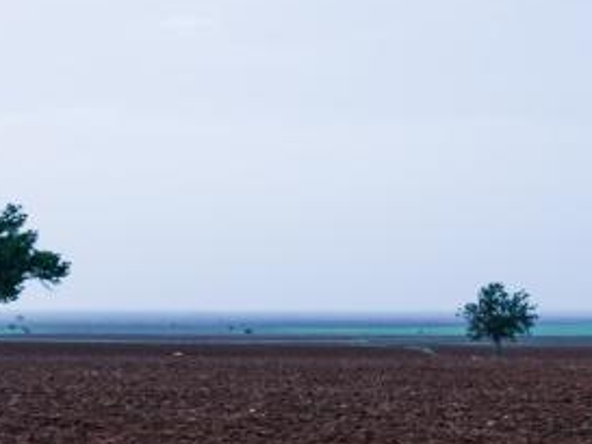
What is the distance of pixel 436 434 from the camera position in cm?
2577

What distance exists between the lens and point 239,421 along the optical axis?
28.2m

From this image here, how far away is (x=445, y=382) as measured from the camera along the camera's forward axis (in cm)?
4606

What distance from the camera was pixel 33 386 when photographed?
40516 mm

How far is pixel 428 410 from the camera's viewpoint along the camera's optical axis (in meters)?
31.9

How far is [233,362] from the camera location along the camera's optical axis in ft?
226

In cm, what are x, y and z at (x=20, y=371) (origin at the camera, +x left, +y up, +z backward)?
(1066, -586, -5258)

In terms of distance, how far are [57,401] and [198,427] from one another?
797 centimetres

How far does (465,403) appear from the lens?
34219 mm

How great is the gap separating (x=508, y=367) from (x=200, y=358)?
2150 centimetres

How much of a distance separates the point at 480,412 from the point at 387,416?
9.32 feet

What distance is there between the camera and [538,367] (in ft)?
208

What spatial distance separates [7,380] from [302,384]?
9810 millimetres

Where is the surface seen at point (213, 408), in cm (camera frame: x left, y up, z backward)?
(194, -448, -3182)

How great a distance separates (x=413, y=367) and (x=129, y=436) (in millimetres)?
39466

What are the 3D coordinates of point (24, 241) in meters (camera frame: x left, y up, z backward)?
(12.50, -0.92, -62.64)

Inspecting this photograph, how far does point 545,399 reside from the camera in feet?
117

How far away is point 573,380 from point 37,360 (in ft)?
109
